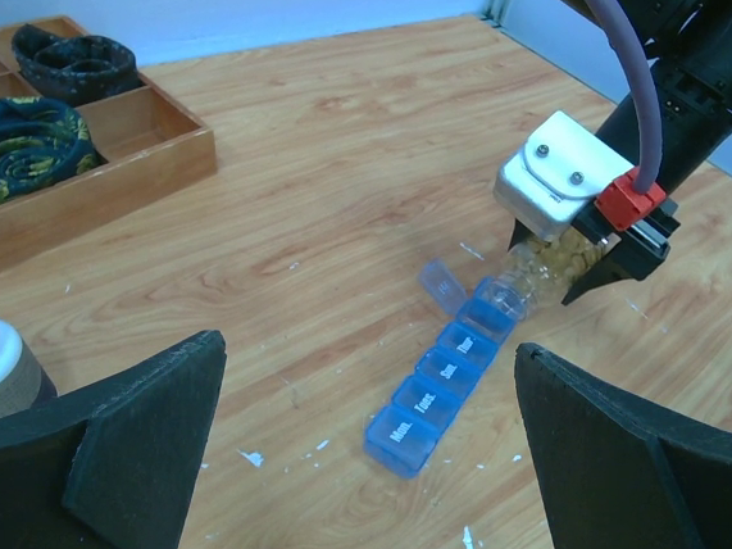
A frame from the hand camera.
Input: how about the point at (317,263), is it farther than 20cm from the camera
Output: Yes
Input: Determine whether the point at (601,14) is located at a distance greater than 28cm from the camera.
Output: No
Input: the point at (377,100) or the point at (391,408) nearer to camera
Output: The point at (391,408) sits closer.
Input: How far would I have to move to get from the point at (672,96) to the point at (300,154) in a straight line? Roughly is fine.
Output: The distance is about 33cm.
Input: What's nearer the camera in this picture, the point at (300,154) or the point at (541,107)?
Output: The point at (300,154), by the look of it.
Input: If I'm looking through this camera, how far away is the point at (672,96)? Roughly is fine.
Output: Depth: 26cm.
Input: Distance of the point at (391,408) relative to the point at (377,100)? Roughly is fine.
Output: Approximately 41cm.
